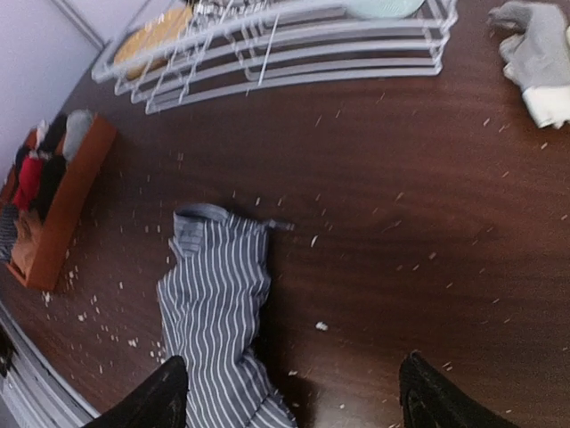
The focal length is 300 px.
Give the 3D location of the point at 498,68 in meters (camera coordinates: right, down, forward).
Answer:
(0.230, -0.158, 0.251)

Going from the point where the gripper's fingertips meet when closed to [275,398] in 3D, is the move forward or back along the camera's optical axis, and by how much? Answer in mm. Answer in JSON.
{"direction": "forward", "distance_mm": 87}

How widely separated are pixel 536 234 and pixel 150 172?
407 millimetres

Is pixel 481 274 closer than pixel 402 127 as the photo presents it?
Yes

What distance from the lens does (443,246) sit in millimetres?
210

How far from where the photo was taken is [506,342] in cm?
16.5

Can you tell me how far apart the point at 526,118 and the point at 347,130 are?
0.185 m

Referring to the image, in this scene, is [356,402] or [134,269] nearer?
[356,402]

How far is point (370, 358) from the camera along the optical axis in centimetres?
19.6

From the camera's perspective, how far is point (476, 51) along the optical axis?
0.268m

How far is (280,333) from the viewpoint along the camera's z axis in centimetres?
22.4

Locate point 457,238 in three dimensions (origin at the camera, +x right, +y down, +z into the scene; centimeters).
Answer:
(13.0, 2.0, 20.8)

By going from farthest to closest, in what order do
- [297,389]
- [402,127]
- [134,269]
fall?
[134,269]
[402,127]
[297,389]

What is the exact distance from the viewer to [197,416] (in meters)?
0.170

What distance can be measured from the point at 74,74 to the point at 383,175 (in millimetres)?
829

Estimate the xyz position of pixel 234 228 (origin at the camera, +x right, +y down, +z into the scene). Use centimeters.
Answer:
(-4.5, 1.4, 25.0)

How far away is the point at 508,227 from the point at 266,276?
0.198 meters

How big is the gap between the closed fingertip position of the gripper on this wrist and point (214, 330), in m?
0.125

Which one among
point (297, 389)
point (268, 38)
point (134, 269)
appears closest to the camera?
point (297, 389)

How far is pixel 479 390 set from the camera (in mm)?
159

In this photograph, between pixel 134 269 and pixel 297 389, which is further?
pixel 134 269

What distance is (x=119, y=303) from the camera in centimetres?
28.5

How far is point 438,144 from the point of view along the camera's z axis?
0.795 feet

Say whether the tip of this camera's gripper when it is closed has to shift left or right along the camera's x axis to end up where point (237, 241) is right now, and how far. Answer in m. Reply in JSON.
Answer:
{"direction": "left", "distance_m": 0.043}

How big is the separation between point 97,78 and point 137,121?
12.5 centimetres

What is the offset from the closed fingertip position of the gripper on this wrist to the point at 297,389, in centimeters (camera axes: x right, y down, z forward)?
(0.5, 7.9, 11.0)

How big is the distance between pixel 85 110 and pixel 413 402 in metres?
0.683
